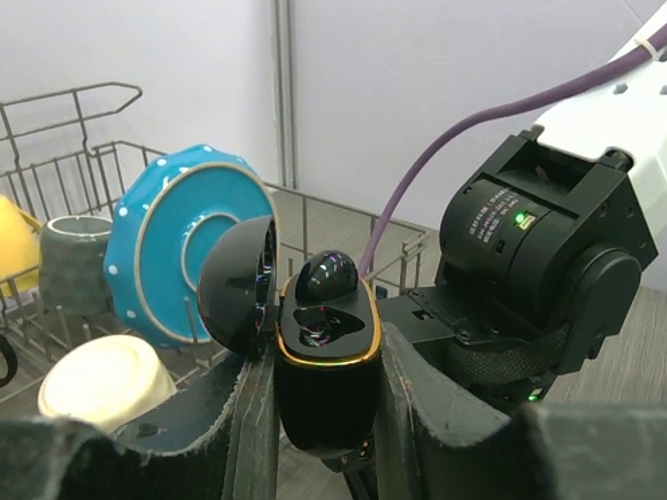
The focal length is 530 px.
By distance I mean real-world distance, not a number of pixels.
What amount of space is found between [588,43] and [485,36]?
0.142 m

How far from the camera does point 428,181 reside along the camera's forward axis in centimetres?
89.3

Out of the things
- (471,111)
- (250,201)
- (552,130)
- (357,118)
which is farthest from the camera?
(357,118)

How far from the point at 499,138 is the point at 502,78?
86 millimetres

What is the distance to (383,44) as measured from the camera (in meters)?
0.863

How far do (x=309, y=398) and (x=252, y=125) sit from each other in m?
0.918

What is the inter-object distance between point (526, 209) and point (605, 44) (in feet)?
1.917

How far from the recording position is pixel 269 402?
0.101m

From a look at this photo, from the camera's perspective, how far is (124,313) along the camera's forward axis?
444 mm

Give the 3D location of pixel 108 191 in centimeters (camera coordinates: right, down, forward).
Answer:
(-31.8, -8.3, 74.7)

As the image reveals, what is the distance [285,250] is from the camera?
2.612 ft

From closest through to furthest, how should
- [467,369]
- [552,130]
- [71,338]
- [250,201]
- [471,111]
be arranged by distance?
[467,369] → [552,130] → [250,201] → [71,338] → [471,111]

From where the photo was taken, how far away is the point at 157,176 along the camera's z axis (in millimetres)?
439

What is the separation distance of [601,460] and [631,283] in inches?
8.08

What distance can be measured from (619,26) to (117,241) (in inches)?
25.42

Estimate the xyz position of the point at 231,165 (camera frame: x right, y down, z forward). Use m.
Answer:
(-0.093, -0.077, 0.485)

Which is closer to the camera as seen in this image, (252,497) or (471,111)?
(252,497)

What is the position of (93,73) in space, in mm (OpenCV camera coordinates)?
(-315, -232, 697)

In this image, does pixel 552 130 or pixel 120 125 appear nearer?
pixel 552 130

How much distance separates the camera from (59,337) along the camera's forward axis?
1.853 ft

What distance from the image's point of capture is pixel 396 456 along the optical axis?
7.9 cm

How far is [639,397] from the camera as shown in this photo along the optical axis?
51.5 centimetres

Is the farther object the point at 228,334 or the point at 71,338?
the point at 71,338
